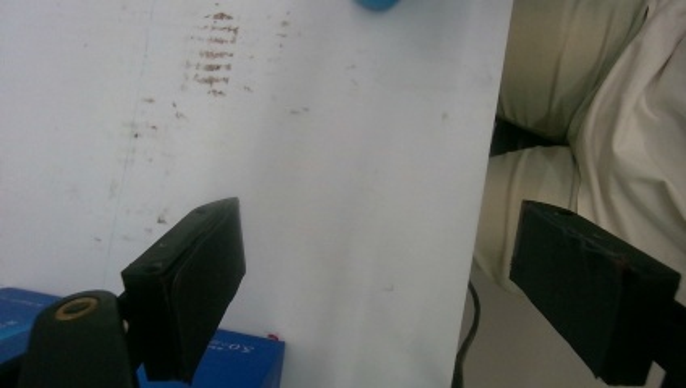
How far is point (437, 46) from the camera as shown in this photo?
29.2 centimetres

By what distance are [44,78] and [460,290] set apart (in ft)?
1.330

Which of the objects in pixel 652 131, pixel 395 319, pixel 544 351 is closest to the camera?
pixel 395 319

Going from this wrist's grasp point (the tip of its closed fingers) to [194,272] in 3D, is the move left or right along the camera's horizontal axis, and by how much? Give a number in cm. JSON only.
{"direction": "left", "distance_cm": 4.1}

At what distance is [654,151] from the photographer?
0.327 meters

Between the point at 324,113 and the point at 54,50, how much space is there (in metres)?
0.251

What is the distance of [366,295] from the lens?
286mm

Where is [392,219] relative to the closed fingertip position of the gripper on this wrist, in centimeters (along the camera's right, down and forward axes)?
(3.1, 1.4, 17.5)

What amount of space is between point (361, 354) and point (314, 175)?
0.498 feet

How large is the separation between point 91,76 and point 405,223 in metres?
0.303

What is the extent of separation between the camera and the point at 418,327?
0.926 ft

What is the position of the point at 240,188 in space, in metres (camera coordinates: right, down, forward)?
(-0.085, -0.005, 0.296)

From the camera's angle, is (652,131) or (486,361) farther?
(486,361)

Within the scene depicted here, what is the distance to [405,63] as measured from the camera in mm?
293

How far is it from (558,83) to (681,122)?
12.4 cm

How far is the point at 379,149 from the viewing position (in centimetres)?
29.1

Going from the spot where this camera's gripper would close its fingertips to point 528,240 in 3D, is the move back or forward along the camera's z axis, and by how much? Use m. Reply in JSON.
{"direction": "back", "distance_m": 0.024}

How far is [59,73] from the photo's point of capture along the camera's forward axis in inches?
12.21

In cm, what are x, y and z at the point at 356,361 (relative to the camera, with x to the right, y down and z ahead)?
(1.3, 13.6, 28.4)

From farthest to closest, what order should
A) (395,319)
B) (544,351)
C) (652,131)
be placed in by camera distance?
(544,351), (652,131), (395,319)

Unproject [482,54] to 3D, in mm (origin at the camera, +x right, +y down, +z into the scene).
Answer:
(118, -116, 290)

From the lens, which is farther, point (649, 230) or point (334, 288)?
point (649, 230)

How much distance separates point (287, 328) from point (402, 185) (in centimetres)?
15.2

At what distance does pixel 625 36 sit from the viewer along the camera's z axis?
373 mm

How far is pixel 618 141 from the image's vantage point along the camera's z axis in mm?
339

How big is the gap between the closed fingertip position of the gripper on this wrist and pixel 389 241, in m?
0.180
